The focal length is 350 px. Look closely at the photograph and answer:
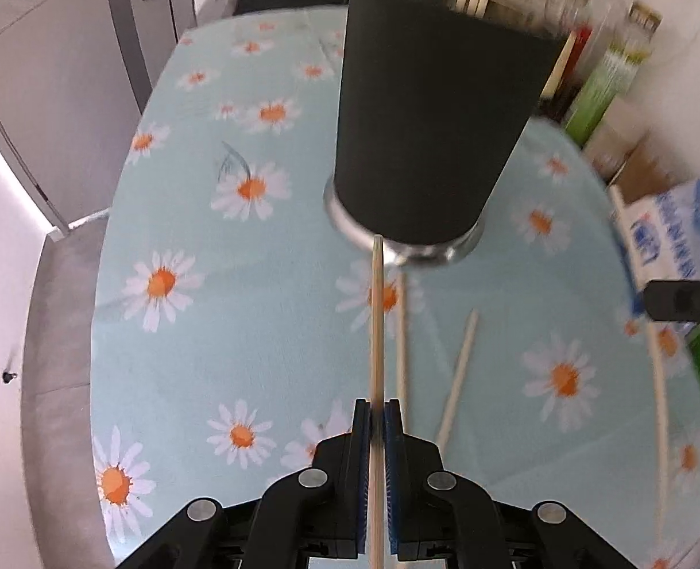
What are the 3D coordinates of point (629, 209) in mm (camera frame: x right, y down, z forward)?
(251, -77, 246)

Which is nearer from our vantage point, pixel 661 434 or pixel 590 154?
pixel 661 434

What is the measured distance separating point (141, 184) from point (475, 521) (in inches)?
12.80

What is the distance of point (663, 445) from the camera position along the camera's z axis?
0.168 m

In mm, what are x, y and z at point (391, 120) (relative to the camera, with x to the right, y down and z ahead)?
(18, -77, 154)

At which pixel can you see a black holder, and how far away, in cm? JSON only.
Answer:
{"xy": [429, 128], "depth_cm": 14.8}

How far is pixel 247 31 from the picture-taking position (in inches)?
17.67

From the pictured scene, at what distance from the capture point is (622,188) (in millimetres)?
269

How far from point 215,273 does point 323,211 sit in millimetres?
87

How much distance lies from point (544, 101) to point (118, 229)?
45.1cm

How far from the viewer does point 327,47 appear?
0.407 metres

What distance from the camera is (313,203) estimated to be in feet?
0.837

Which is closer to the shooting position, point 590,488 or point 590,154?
point 590,488

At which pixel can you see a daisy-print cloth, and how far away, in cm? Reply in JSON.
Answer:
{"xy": [193, 214], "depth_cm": 24.6}

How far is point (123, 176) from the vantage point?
0.886 ft

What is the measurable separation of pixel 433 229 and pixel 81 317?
4.847ft

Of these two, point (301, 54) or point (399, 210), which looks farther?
point (301, 54)

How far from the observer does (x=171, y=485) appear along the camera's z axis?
6.09 inches

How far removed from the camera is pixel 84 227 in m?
1.346
